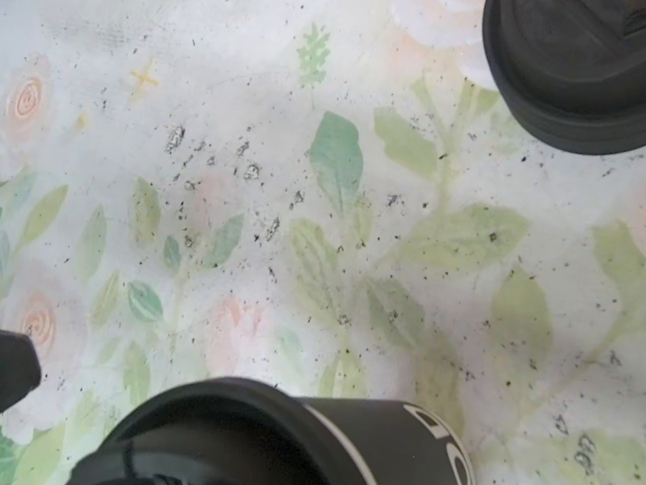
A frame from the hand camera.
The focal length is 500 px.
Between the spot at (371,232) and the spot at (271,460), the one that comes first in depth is the spot at (271,460).
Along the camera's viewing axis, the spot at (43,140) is 41.4 cm out.
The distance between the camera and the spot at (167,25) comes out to 35.3 cm.
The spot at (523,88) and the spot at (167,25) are 26.2 cm apart.
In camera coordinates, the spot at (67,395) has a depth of 34.5 cm.
